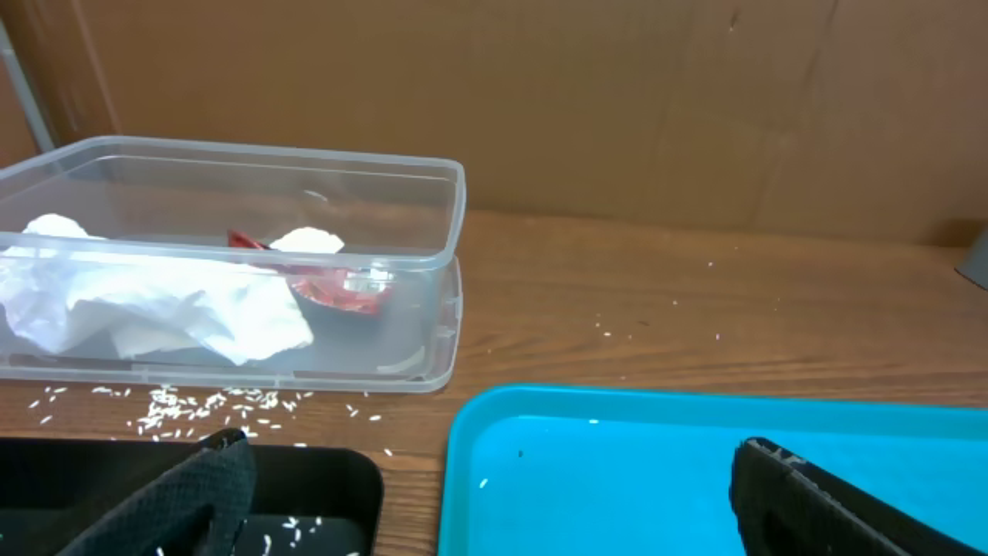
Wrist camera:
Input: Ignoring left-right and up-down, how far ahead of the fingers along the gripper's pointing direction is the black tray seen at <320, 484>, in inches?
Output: 4.1in
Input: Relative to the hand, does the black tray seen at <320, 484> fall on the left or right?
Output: left
